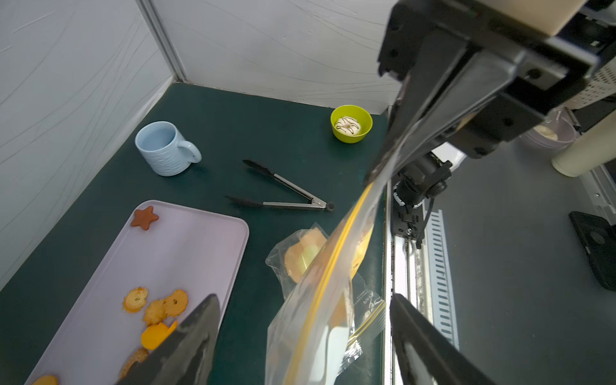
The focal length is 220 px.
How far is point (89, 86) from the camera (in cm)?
50.6
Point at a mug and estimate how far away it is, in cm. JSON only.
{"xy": [163, 148], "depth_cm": 47.8}
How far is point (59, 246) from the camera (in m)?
0.451
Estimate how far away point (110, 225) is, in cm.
47.6
